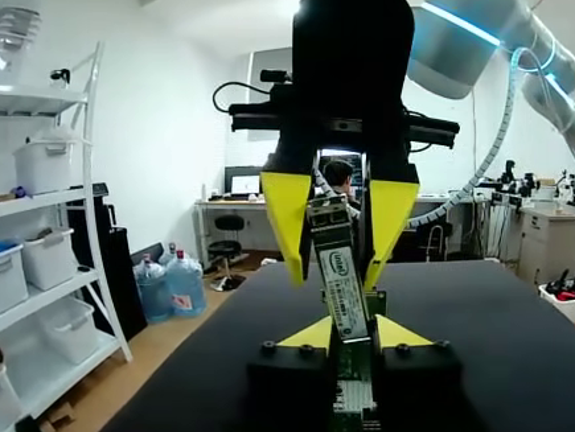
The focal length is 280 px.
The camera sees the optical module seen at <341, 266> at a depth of 0.1 metres.
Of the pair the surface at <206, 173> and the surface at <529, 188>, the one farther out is the surface at <206, 173>.
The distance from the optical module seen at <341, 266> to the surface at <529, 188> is 2.3 metres.
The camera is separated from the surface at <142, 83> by 2.0 metres.
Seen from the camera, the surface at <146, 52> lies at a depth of 1.9 metres.
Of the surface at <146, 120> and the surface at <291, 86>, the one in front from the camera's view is the surface at <291, 86>.
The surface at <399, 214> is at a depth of 0.1 metres.
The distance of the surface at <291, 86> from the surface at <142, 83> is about 2.5 metres.
